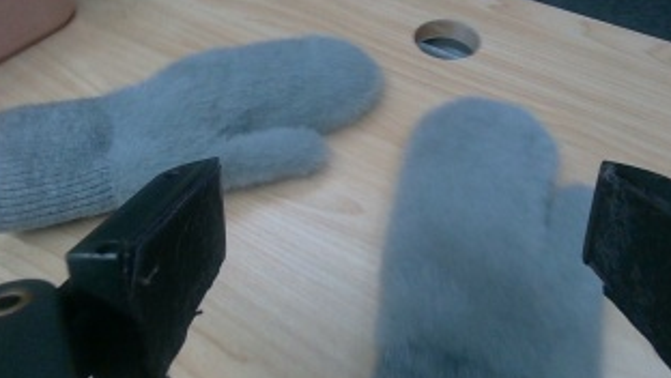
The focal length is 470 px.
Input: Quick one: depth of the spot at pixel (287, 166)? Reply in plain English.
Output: The spot at pixel (287, 166) lies at roughly 25.9 cm from the camera.
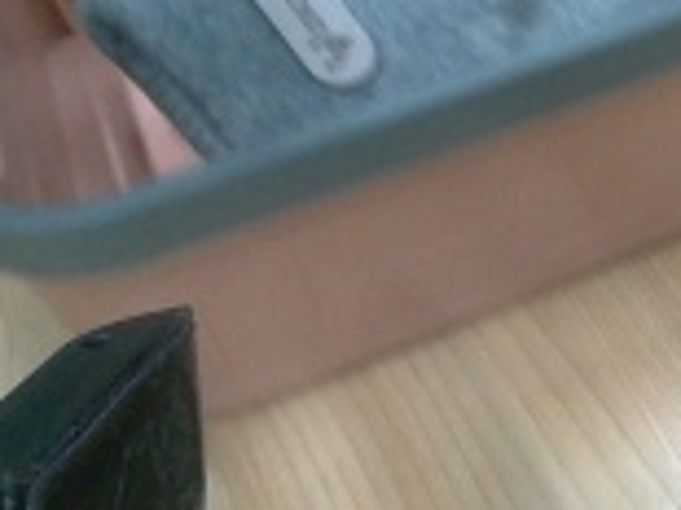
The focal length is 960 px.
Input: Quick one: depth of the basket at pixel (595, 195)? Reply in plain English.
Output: The basket at pixel (595, 195) lies at roughly 21.3 cm from the camera.
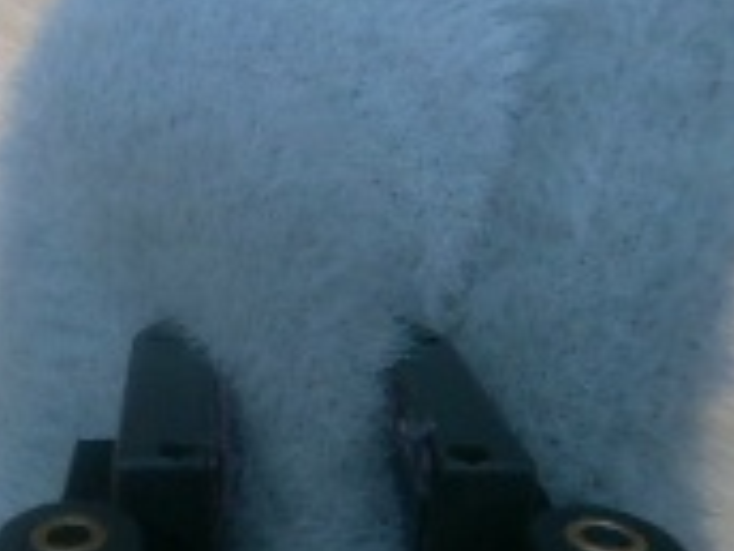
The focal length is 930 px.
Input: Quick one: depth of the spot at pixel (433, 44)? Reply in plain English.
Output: The spot at pixel (433, 44) lies at roughly 15.0 cm from the camera.
